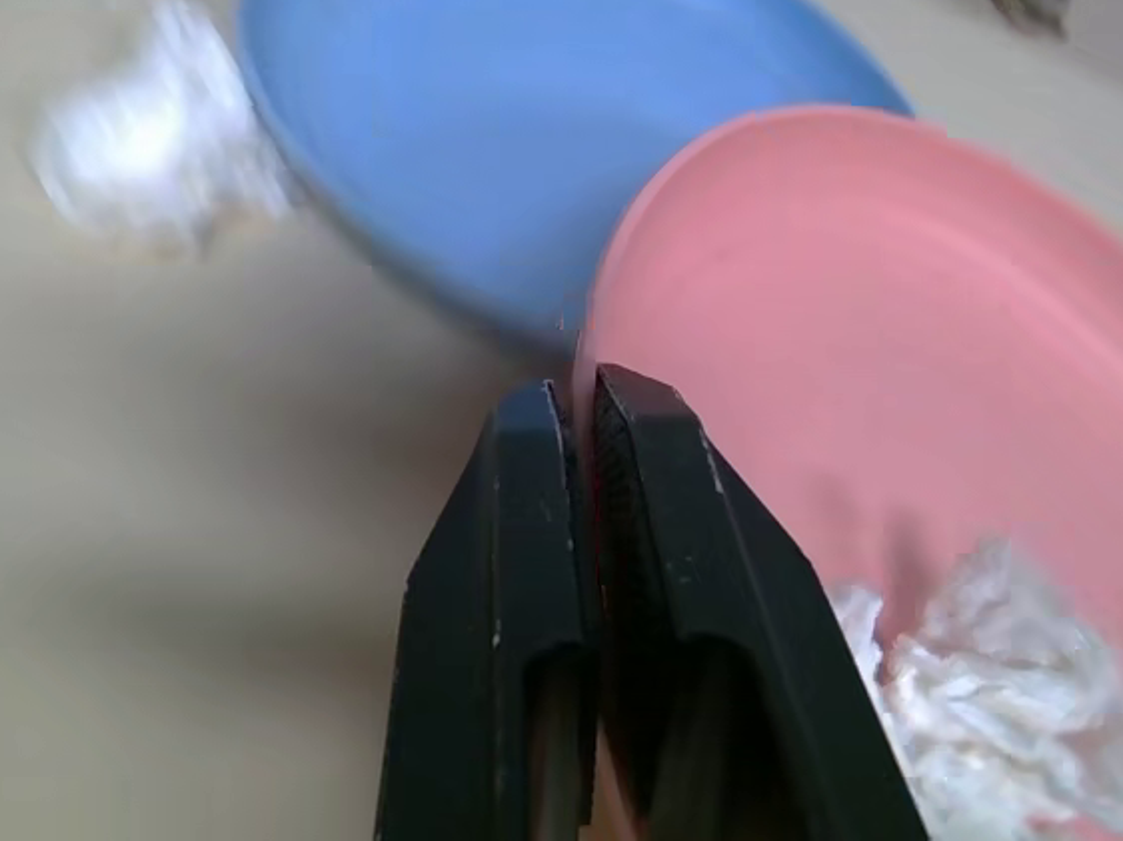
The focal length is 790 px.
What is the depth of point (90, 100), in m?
0.166
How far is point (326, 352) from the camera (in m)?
0.169
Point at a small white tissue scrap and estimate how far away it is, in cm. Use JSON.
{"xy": [150, 152], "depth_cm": 16.6}
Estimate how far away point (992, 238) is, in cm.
18.6
